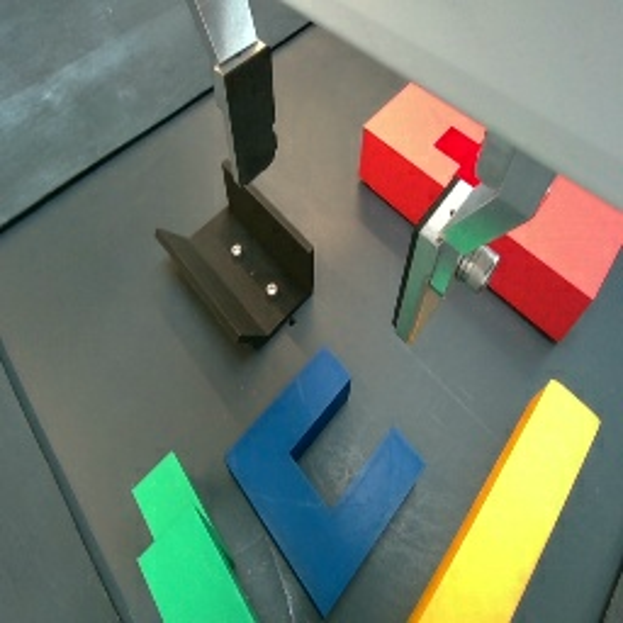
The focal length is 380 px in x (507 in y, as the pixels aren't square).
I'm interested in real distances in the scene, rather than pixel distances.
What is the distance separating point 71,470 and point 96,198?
0.228 metres

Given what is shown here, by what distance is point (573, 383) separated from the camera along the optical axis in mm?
318

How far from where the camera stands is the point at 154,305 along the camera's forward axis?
1.157 ft

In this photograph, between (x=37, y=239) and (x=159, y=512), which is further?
(x=37, y=239)

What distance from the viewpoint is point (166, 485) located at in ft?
0.785

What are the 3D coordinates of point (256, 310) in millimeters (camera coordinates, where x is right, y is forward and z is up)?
(-43, 342, 0)

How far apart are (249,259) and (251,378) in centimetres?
9.2

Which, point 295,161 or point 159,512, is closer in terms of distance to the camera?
point 159,512

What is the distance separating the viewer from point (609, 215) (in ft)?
1.066

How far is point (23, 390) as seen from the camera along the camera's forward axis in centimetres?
31.7

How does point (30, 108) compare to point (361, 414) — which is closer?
point (361, 414)

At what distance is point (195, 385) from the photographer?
0.318m

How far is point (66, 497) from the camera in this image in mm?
280

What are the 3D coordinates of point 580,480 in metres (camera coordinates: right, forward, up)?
(0.208, 0.284, -0.096)

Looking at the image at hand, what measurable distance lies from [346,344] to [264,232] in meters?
0.111

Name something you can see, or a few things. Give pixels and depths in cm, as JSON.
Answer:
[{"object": "fixture", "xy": [239, 261], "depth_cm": 36.6}, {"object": "blue block", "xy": [278, 492], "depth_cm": 25.2}]

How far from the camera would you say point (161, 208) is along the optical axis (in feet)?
1.333

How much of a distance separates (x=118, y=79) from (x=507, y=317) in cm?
46.1
